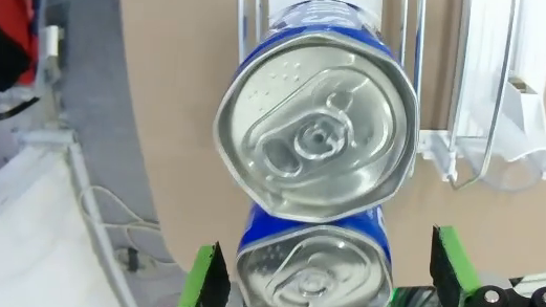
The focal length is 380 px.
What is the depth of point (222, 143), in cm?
9.5
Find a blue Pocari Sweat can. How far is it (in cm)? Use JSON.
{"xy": [305, 275], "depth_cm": 11.8}
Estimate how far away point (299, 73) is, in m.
0.089
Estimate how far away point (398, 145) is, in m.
0.096
